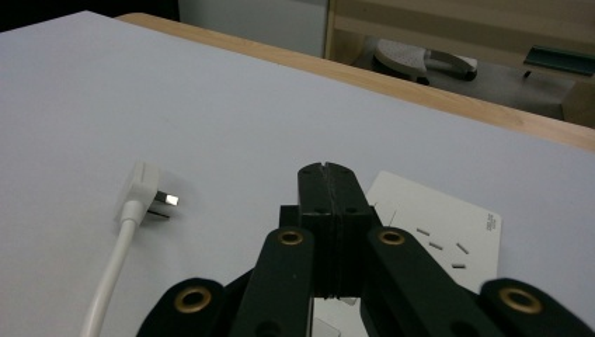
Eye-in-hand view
1. closest to cam between the spot at [150, 51] and the plug at [143, 188]?
the plug at [143, 188]
2. Estimate how far from the lens the spot at [510, 143] is. Report lengths in centimeters.
29.8cm
3. camera distance: the spot at [121, 100] less than the spot at [446, 226]? Answer yes or no.
no
4. Checking: how far is the spot at [222, 62] from my camera right now, in centimeters?
40.8cm
5. If I drew a straight line from the plug at [143, 188] to the spot at [91, 75], how long would it be, in centimeters?
26.8cm
6. Of the spot at [21, 40] and the spot at [91, 75], which is a longer way from the camera?
the spot at [21, 40]
